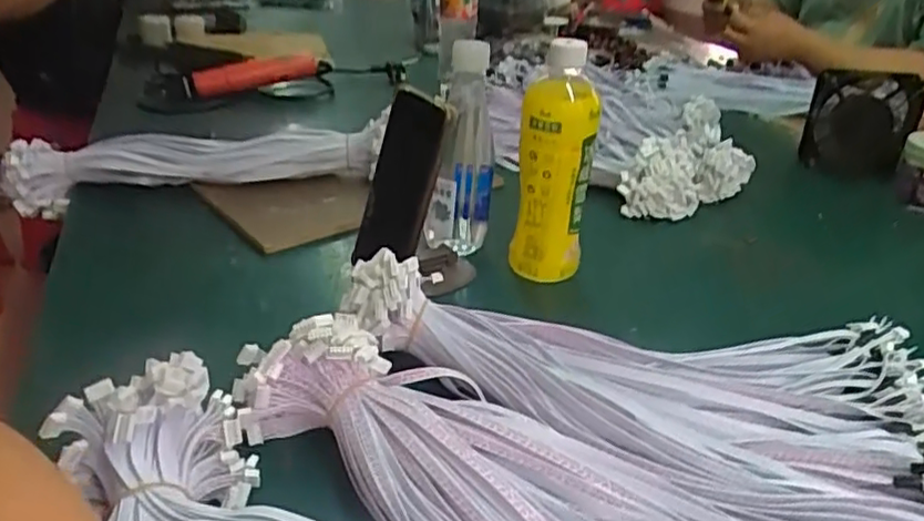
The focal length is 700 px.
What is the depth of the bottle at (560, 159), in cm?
61.1
